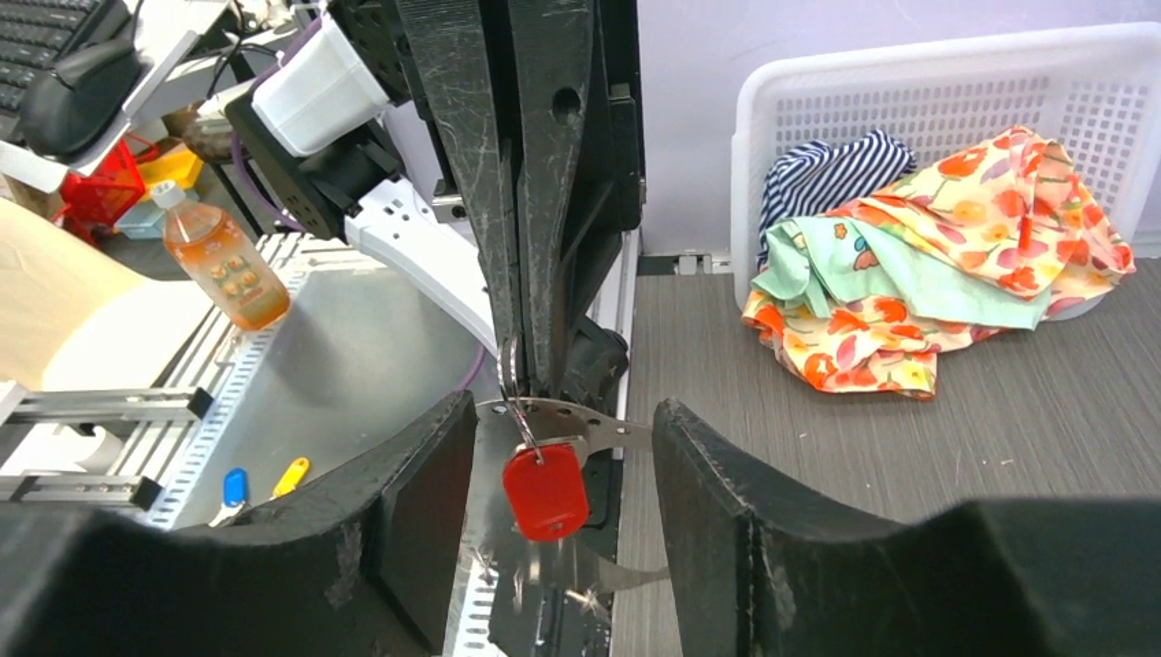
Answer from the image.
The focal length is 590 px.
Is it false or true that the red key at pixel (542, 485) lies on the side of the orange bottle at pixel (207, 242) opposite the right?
False
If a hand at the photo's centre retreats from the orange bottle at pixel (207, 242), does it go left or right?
Right
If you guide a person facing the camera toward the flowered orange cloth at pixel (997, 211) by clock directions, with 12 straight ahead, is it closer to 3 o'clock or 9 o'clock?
9 o'clock
